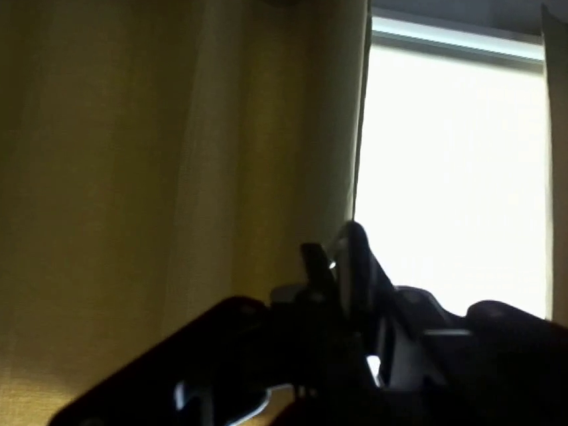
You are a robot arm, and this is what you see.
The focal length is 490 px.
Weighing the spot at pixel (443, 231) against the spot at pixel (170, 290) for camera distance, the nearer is the spot at pixel (170, 290).
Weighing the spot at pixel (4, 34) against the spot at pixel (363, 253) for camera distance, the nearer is the spot at pixel (363, 253).
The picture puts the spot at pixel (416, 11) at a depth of 129.7 cm.
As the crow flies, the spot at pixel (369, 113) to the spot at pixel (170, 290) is 66.4 cm.
